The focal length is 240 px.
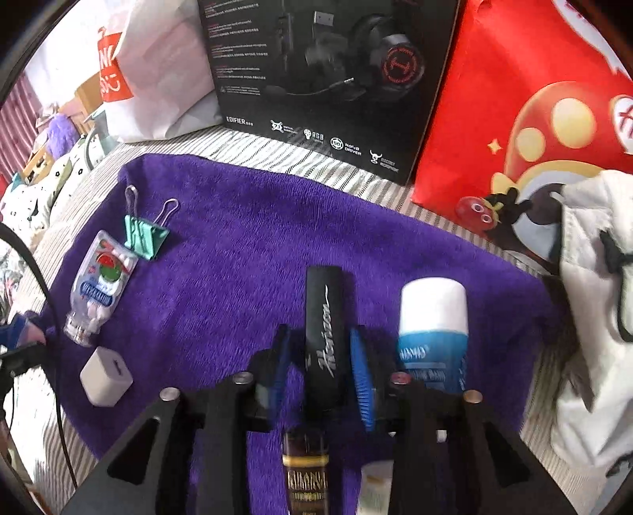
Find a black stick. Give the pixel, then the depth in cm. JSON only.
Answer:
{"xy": [324, 300], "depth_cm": 12.7}

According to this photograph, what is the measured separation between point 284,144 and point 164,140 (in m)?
0.178

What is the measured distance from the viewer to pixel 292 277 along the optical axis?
144mm

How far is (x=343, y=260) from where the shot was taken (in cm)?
14.5

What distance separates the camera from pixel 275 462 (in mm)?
98

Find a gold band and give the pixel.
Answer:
[306, 460]

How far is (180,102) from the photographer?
0.185 meters

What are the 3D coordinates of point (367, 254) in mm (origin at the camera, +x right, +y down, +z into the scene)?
(27, -9, 140)

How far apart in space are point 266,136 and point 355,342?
21.5 cm

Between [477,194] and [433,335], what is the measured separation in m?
0.101

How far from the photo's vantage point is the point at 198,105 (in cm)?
20.0

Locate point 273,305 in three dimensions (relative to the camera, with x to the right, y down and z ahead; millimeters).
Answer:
(-28, 20, 137)

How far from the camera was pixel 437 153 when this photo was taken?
137 mm

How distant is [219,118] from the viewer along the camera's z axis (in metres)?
0.224

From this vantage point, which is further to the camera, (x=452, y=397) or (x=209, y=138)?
(x=209, y=138)

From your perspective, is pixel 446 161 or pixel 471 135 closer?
pixel 471 135

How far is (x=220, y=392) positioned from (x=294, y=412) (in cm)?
5.9

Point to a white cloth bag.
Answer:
(593, 317)

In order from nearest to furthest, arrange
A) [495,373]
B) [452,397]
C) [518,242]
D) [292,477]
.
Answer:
1. [452,397]
2. [292,477]
3. [495,373]
4. [518,242]

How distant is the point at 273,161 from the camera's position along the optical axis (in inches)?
7.98
